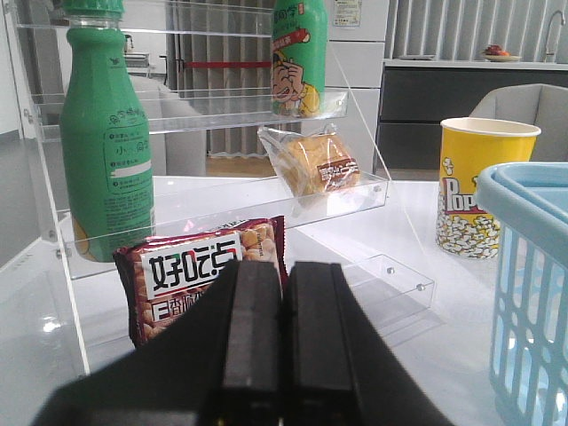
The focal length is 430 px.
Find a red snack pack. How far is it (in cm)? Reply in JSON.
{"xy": [166, 272], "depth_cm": 32.7}
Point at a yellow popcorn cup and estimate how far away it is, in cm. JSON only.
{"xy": [476, 144], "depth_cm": 54.6}
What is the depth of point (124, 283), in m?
0.322
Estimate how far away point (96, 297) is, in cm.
49.4
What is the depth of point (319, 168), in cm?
46.4
